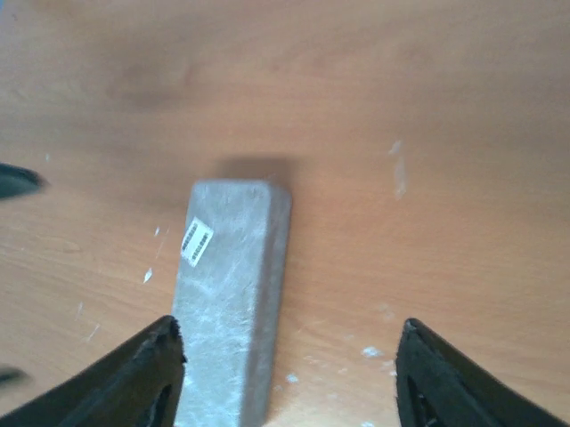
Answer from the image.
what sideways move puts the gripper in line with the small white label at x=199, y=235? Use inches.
left by 2.4
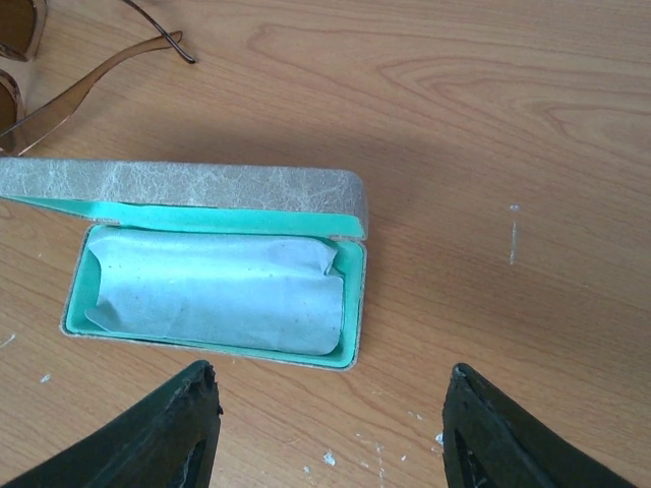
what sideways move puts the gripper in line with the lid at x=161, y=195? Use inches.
left by 2.6
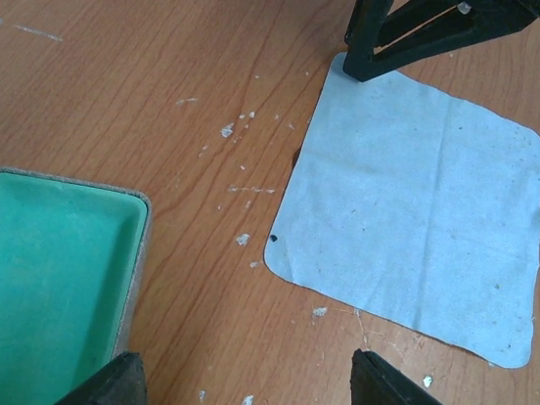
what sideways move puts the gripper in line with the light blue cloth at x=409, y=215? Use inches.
right by 3.2
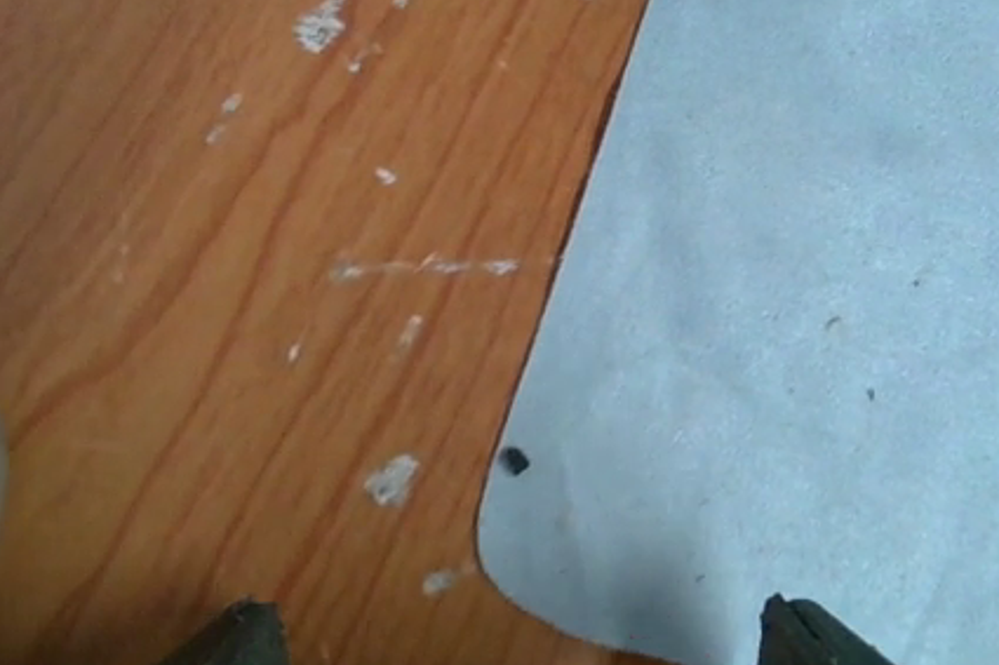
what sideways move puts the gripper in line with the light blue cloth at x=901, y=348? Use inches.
right by 1.9
